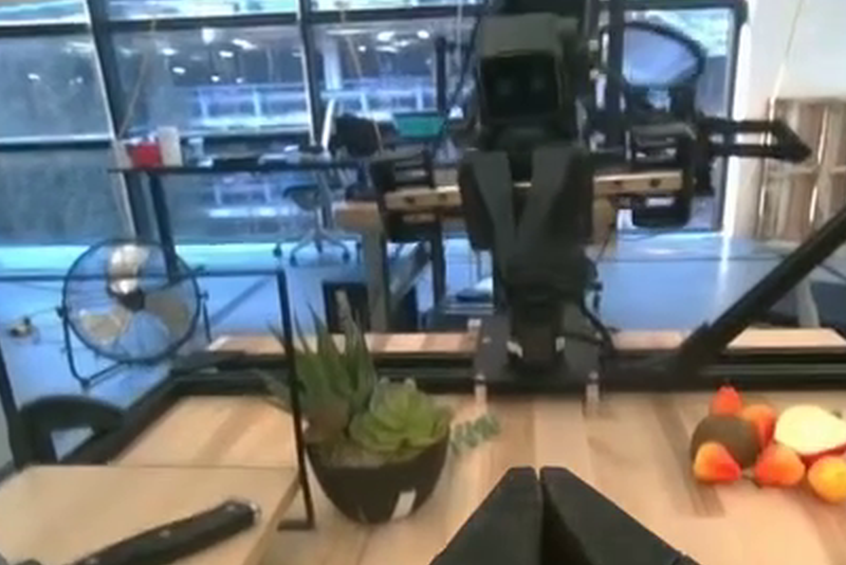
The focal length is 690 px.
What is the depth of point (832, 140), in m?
3.76
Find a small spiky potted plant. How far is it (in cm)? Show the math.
Location: (379, 426)
Edge pixels: (306, 430), (433, 400)
Apparent size = sqrt((433 - 306)**2 + (430 - 400)**2) = 130 px
True size ~ 9.0 cm
Distance from the camera = focal length * true size / apparent size = 690 * 9.0 / 130 = 47.8 cm
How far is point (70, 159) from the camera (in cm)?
395.0
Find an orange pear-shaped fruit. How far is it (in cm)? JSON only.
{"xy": [718, 468], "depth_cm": 50.7}
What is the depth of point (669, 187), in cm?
37.9
